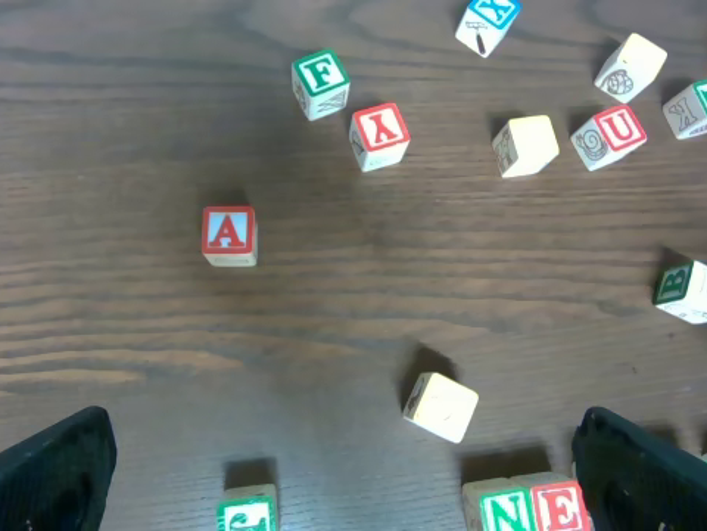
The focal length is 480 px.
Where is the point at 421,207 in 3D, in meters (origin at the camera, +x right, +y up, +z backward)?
(0.047, 0.040, -0.335)

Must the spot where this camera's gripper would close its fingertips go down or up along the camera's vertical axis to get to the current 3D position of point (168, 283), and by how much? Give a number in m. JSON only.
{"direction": "up", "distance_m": 0.022}

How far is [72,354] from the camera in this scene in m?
0.29

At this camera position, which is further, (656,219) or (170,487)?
(656,219)

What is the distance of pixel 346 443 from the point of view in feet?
0.96

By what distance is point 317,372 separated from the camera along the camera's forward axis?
300 mm

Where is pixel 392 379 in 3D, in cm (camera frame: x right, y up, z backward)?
(2.4, -7.2, -30.4)

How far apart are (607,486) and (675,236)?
1.099 ft

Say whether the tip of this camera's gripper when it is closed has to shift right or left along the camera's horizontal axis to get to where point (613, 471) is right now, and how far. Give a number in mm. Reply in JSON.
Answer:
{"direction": "right", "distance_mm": 47}

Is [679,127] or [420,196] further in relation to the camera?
[679,127]

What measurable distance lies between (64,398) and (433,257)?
9.75 inches

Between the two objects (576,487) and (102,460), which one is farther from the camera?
(576,487)

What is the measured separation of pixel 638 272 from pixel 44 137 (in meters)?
0.42

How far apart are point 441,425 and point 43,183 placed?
0.30m

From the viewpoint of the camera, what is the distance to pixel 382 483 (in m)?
0.29

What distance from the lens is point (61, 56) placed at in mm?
333

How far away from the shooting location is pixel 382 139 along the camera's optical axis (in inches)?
12.20

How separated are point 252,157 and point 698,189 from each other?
13.06 inches

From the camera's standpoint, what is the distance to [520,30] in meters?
0.38

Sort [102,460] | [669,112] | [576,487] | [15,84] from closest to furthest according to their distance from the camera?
[102,460] → [576,487] → [15,84] → [669,112]

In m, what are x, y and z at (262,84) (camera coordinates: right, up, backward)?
(-0.066, 0.131, -0.345)

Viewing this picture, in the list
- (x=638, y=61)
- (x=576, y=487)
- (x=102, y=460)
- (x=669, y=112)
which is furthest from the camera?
(x=669, y=112)

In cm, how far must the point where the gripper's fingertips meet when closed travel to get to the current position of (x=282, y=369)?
20.9

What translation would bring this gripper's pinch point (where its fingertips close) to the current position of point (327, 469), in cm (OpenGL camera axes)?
(-1.2, -8.9, -19.2)

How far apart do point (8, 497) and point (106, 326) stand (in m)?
0.25

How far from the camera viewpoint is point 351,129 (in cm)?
32.1

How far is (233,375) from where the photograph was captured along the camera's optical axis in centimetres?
29.4
